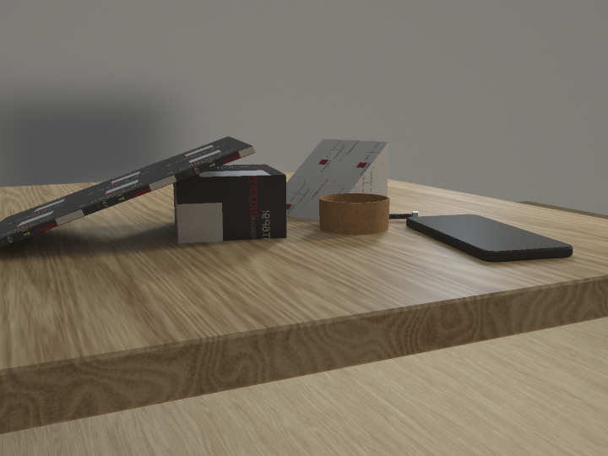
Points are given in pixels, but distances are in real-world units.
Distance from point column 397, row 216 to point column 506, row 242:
15.4 cm
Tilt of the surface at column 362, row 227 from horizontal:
88 degrees
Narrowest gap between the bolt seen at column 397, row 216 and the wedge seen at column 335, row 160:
3.7 cm
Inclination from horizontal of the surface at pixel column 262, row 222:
90 degrees
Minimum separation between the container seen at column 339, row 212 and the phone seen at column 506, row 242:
1.8 cm
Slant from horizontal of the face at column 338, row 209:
90 degrees
